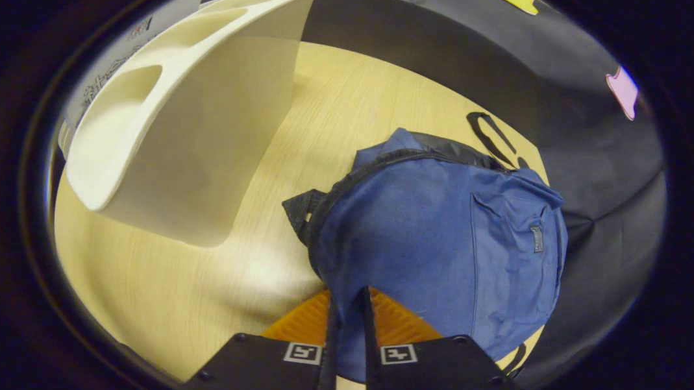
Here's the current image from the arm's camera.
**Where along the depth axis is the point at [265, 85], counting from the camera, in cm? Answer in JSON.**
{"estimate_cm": 15.2}

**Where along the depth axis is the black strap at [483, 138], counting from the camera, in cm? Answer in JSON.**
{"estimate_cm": 35.6}

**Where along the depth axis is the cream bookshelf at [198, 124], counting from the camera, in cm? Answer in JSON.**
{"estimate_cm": 8.6}

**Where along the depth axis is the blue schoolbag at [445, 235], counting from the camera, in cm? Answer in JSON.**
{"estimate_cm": 20.2}

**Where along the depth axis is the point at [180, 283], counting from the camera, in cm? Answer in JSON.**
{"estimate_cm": 14.8}

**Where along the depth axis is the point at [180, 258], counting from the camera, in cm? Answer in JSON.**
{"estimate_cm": 15.9}

